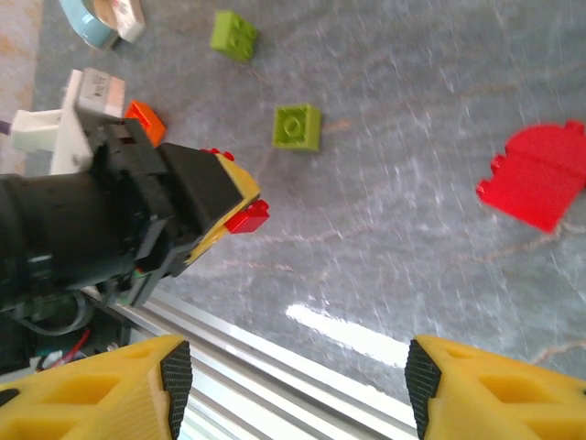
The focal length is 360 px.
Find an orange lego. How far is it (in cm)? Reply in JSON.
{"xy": [139, 110], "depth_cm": 38.1}
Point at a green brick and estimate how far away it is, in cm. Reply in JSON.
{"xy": [234, 34], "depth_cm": 31.0}
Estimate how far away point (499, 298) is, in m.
0.219
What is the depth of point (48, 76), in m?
0.548
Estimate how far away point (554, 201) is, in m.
0.180
